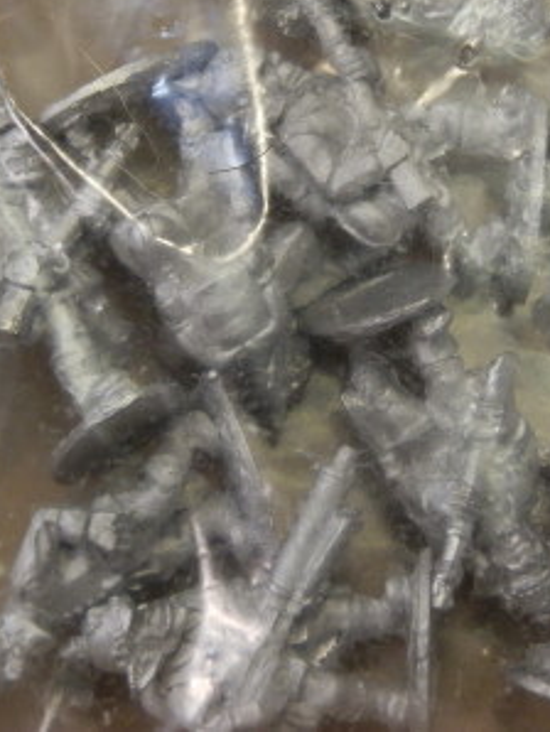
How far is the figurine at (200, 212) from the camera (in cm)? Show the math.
Edges: (150, 78), (292, 404)
True size ≈ 3.0 cm
Apparent size = √((292 - 150)² + (404 - 78)²) = 356 px
Focal length ≈ 2320 px
Depth = focal length · true size / apparent size = 2320 · 3.0 / 356 = 19.6 cm
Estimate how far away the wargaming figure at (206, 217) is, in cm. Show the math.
Edges: (151, 79), (293, 402)
True size ≈ 3.0 cm
Apparent size = √((293 - 151)² + (402 - 79)²) = 353 px
Depth = focal length · true size / apparent size = 2320 · 3.0 / 353 = 19.7 cm
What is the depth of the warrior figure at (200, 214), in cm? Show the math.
Edges: (153, 76), (296, 398)
True size ≈ 2.9 cm
Apparent size = √((296 - 153)² + (398 - 76)²) = 352 px
Depth = focal length · true size / apparent size = 2320 · 2.9 / 352 = 19.1 cm
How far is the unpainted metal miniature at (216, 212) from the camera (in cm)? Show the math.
Edges: (151, 79), (293, 402)
True size ≈ 3.0 cm
Apparent size = √((293 - 151)² + (402 - 79)²) = 353 px
Depth = focal length · true size / apparent size = 2320 · 3.0 / 353 = 19.7 cm
